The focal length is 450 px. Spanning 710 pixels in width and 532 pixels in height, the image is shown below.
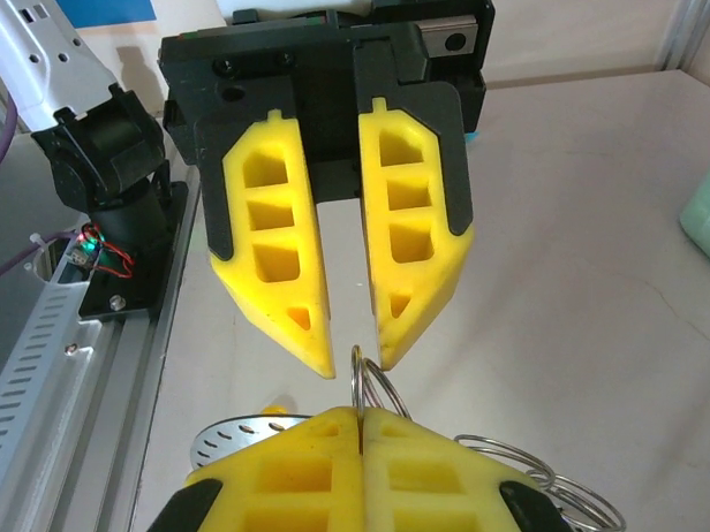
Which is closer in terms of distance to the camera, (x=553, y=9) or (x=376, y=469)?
(x=376, y=469)

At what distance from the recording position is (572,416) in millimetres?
304

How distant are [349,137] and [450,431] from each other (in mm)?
227

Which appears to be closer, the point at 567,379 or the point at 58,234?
the point at 567,379

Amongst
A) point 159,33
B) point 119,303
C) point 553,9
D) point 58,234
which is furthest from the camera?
point 553,9

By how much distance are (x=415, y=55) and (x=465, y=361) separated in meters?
0.264

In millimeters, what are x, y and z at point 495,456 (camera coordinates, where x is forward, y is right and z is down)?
(288, 90, 122)

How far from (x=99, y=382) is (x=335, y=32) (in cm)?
33.5

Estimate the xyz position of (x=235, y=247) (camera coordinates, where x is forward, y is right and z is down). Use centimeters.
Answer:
(10.9, -2.9, -0.5)

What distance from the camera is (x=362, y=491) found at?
0.063m

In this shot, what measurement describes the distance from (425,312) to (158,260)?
379 millimetres

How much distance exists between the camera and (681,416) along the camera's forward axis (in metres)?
0.299

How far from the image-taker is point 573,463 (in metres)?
0.282

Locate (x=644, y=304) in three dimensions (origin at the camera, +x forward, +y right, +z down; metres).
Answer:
(0.368, 0.238, 0.032)

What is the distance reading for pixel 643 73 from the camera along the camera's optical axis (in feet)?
2.272

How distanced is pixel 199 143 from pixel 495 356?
0.288m

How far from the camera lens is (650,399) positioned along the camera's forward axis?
310 millimetres

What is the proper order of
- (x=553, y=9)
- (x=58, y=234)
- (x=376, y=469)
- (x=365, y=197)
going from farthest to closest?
(x=553, y=9), (x=58, y=234), (x=365, y=197), (x=376, y=469)

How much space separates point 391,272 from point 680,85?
755mm

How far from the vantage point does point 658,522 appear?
0.839ft

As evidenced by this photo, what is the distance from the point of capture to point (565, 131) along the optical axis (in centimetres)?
57.3

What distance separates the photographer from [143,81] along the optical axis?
65.1cm

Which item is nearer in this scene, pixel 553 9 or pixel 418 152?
pixel 418 152
